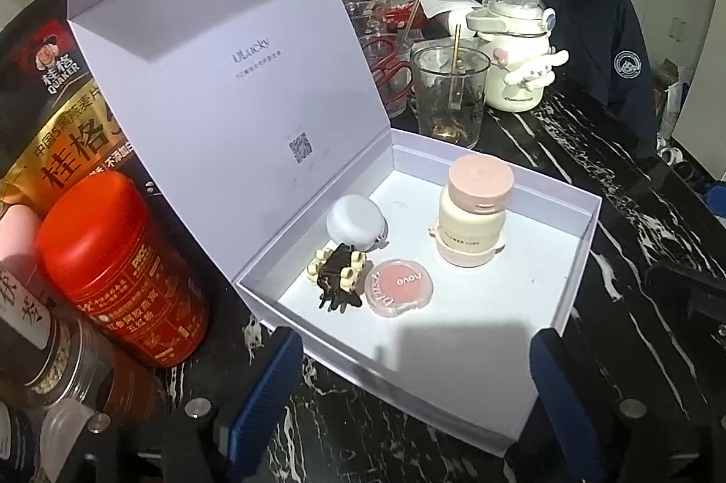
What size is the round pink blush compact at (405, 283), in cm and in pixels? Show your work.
True size ~ 5.5 cm
Endpoints: (366, 297), (429, 275)
Size in the image = sqrt((429 - 366)**2 + (297 - 275)**2) = 67 px
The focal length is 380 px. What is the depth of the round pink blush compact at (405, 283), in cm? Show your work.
Depth = focal length * true size / size in the image = 380 * 5.5 / 67 = 31.2 cm
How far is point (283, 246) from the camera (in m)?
0.29
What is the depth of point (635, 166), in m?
0.42
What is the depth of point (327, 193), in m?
0.32
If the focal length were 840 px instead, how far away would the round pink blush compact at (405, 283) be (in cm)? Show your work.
Depth = focal length * true size / size in the image = 840 * 5.5 / 67 = 69.0 cm
